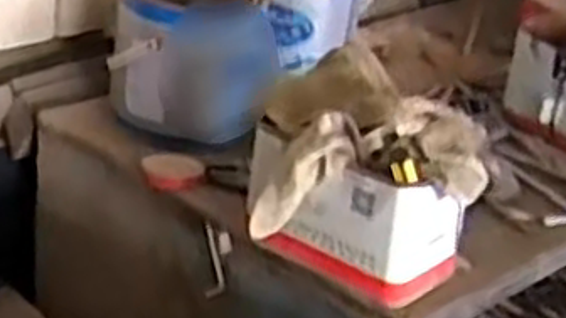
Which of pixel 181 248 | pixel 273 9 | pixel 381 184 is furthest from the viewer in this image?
pixel 273 9

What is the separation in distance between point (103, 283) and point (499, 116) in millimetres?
501

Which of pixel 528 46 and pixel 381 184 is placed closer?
pixel 381 184

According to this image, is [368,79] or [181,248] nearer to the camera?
[368,79]

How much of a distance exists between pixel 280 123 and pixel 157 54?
231 millimetres

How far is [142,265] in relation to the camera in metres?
1.169

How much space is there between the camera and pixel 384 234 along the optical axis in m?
0.929

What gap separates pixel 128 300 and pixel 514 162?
435 mm

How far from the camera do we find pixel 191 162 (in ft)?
3.792

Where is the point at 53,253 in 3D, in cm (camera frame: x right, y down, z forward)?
(-26.2, 10.8, 128.0)

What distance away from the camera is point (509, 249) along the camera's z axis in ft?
3.540

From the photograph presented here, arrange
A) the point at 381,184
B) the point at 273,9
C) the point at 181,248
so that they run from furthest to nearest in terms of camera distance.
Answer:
1. the point at 273,9
2. the point at 181,248
3. the point at 381,184

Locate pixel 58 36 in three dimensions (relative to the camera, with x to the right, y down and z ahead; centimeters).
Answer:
(-25.9, -14.2, 128.7)

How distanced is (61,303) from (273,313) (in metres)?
0.371

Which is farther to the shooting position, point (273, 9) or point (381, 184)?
point (273, 9)

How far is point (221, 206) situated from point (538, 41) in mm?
459

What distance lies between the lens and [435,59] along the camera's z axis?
1.565 meters

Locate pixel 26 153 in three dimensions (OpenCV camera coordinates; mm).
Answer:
(-294, -5, 1280)

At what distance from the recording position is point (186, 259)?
1.108 m

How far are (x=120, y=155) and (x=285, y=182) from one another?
24.6 centimetres

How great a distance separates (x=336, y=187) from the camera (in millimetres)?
948

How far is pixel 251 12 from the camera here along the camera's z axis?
1219 mm

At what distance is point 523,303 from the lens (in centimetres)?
184.9
